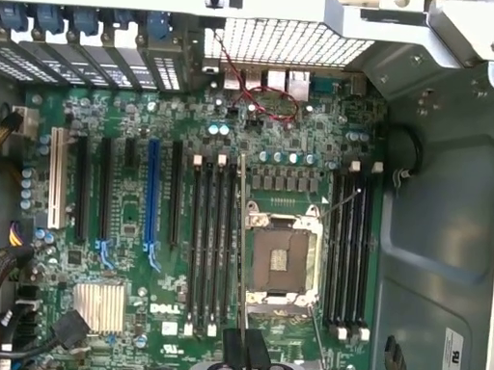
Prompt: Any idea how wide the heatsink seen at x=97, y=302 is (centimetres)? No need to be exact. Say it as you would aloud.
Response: four centimetres

